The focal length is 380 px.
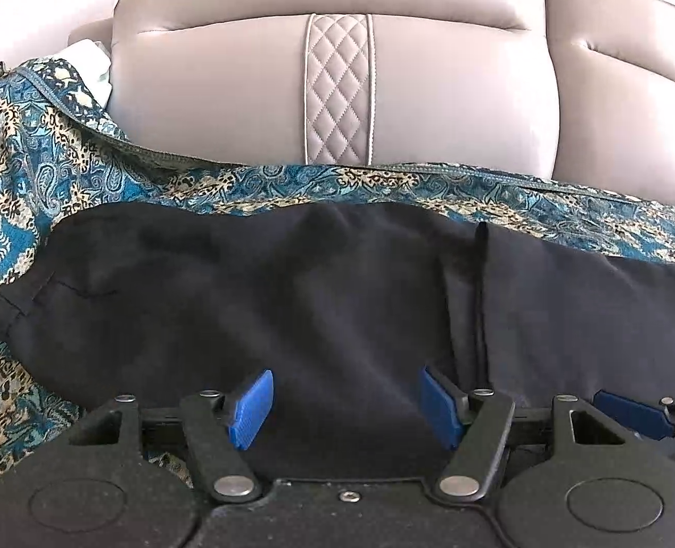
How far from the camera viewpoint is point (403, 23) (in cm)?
44.2

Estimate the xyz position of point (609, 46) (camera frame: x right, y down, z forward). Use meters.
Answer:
(0.458, -0.394, 0.438)

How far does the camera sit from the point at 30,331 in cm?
23.4

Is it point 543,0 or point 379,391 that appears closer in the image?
point 379,391

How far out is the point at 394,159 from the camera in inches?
19.27

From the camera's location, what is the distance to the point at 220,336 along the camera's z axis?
8.89 inches

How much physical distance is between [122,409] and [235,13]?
566 millimetres

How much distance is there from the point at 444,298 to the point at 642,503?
0.211 meters

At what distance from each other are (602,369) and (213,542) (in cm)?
23.8

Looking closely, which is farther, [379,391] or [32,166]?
[32,166]

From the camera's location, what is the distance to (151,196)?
18.71 inches

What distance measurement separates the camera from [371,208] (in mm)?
321

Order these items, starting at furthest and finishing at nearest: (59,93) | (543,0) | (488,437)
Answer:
(543,0)
(59,93)
(488,437)

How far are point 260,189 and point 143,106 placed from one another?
0.236 m

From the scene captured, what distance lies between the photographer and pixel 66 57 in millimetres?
385

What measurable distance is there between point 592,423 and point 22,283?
41.0 cm

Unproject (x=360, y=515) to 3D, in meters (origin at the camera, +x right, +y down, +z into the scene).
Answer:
(0.003, 0.039, 0.053)

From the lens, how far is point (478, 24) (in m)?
0.455

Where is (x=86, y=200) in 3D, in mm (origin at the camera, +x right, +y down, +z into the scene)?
(-317, -94, 402)

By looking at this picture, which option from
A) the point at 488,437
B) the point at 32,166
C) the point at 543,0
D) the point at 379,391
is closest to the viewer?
the point at 488,437

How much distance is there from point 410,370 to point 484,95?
1.390 ft

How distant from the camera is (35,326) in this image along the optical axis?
238mm

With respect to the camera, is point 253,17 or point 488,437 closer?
point 488,437
